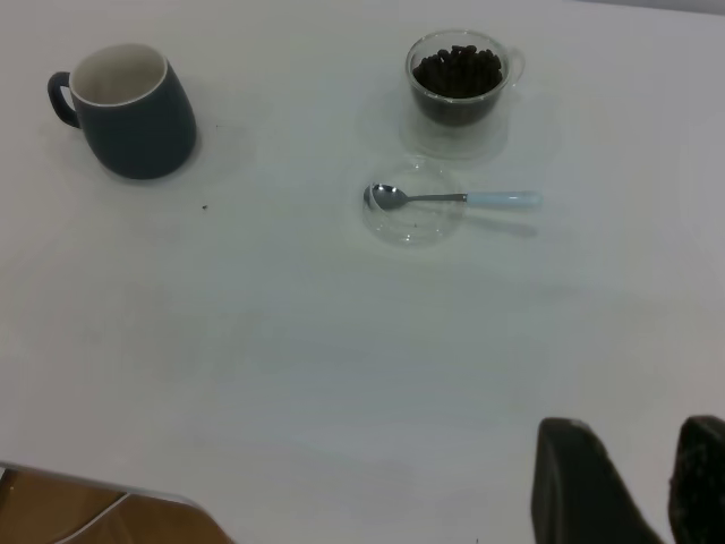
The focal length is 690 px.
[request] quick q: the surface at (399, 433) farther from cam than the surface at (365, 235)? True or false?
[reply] False
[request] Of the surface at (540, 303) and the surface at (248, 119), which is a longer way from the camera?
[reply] The surface at (248, 119)
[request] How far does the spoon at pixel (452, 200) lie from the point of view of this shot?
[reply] 58.2 cm
